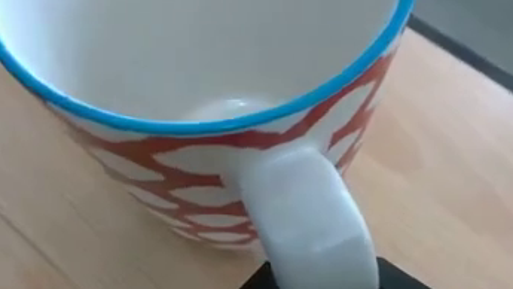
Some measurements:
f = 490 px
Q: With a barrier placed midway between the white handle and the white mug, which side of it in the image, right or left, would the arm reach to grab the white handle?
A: right
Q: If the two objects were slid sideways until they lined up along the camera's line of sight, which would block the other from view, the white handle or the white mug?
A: the white handle
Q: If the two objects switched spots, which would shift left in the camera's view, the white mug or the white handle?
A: the white handle
